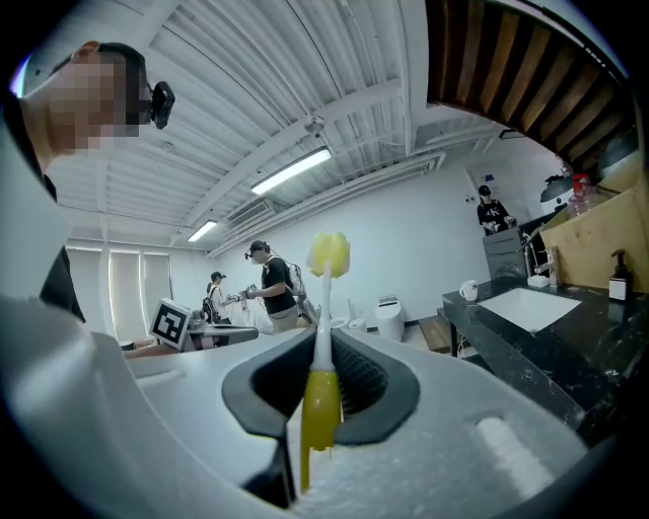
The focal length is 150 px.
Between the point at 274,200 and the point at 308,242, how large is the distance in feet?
3.616

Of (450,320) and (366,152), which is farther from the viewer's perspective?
(366,152)

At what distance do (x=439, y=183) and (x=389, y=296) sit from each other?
213.5 centimetres

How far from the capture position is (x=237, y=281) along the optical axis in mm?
3990

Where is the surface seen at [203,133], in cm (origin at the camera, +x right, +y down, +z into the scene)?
(-133.9, -133.7, 116.8)

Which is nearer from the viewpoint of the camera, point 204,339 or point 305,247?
point 204,339

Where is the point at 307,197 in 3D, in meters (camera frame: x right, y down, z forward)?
(-0.335, -1.165, 3.040)

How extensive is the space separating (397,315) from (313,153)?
2.271 meters

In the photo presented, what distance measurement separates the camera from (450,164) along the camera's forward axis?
2.047 meters

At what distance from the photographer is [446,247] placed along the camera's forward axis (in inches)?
82.19

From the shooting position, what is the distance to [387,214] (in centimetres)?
251.2

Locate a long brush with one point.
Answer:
[325, 304]

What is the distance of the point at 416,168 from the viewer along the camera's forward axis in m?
2.239

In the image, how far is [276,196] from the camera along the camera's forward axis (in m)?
2.760

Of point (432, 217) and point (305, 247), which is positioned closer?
point (432, 217)

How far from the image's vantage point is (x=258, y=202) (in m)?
2.729

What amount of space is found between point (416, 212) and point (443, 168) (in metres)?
1.010

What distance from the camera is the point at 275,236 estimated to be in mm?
3486
